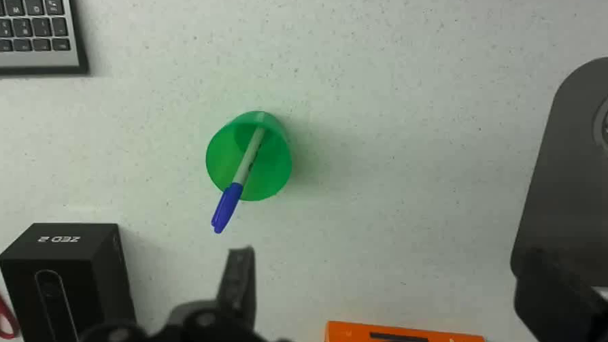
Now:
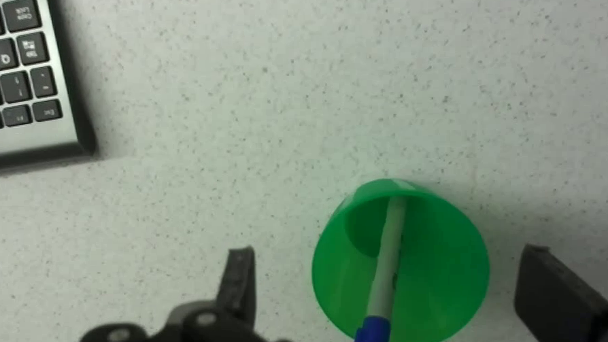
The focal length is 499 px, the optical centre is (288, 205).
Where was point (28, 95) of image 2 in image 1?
[49, 33]
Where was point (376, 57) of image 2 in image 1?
[259, 40]
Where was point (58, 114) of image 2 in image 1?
[67, 48]
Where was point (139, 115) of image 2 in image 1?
[116, 52]
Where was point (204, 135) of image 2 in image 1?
[155, 70]
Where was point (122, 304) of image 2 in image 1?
[96, 166]
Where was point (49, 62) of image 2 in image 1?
[64, 15]
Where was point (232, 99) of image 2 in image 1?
[174, 52]
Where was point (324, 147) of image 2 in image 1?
[226, 88]
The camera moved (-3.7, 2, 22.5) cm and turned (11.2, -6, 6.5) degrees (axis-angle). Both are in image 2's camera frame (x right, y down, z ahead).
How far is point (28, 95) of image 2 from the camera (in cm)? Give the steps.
Match in image 1: (49, 33)
Lens distortion: small
Without the rotation = (49, 33) rotated by (-11.2, 6, -6.5) degrees = (107, 164)
Parallax in x = 107 - 28 = 79 px
Pixels from centre = 107 - 288 = -181 px
Depth = (focal length * move right - pixels from centre * move ahead) / parallax = (499 * (-3.7) - (-181) * 22.5) / 79 = (-1846.3 - (-4072.5)) / 79 = 2226.2 / 79 = 28.2 cm
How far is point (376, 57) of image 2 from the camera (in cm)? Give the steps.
Match in image 1: (259, 40)
Lens distortion: small
Without the rotation = (259, 40) rotated by (-11.2, 6, -6.5) degrees = (299, 144)
Parallax in y = 144 - 57 = 87 px
Pixels from centre = 144 - 205 = -61 px
Depth = (focal length * move down - pixels from centre * move ahead) / parallax = (499 * 2 - (-61) * 22.5) / 87 = (998 - (-1372.5)) / 87 = 2370.5 / 87 = 27.2 cm
